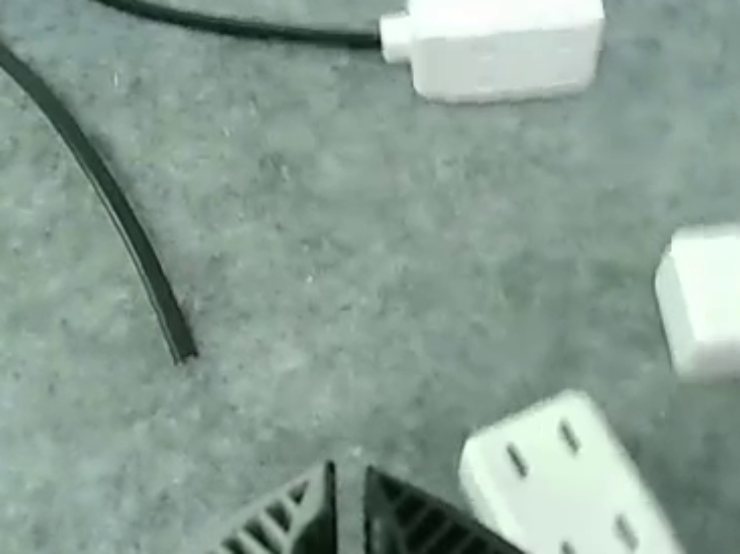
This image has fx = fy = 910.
What depth would a depth sensor at the camera report for point (33, 226)? -> 24.3cm.
Where along the depth axis is point (130, 496), counting from the camera? -> 20.4cm.
What is the distance between the camera and point (482, 478)? -> 18.0cm.
Depth to point (563, 307), please. -> 22.2cm.
How far does point (557, 93) lie from the point of view of this shot? -> 25.2cm.
Tell me the distance between the camera and point (684, 424). -> 20.3cm.
How far is it from point (557, 93) over to point (684, 424)? -> 9.9cm.
